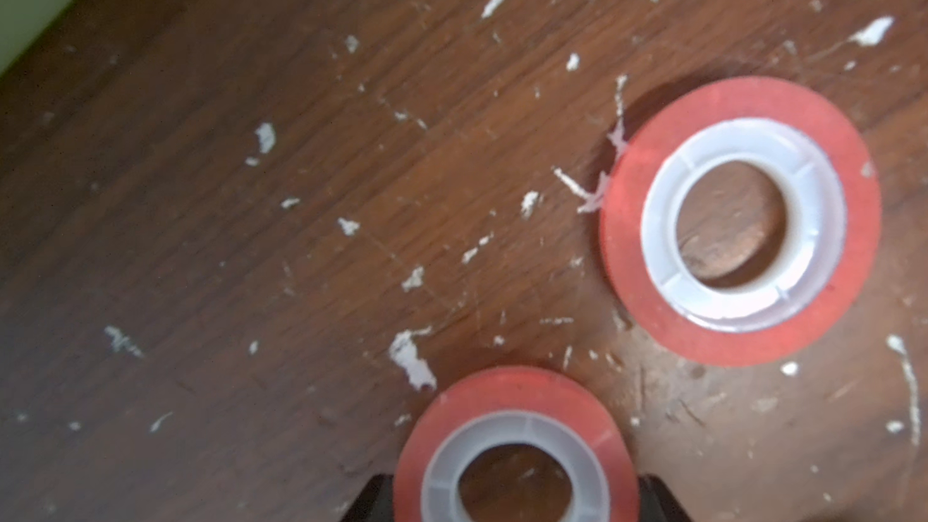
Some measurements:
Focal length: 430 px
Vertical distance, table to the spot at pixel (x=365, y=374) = 0.0 centimeters
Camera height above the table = 9.2 centimeters
